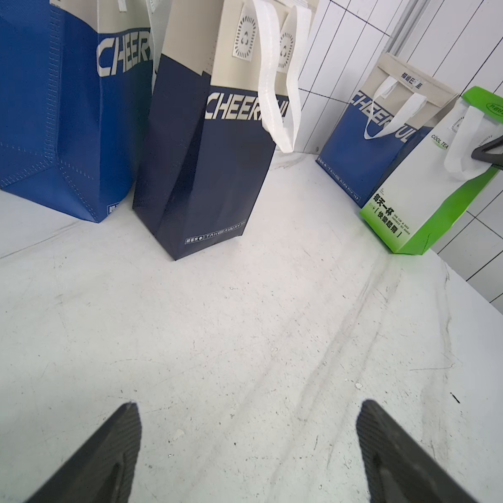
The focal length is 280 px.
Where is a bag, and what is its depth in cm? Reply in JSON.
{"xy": [224, 100], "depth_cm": 24.4}
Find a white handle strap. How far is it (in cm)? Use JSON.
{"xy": [414, 103], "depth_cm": 56.5}
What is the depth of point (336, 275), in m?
0.439
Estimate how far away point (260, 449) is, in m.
0.233
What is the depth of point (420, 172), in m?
0.548
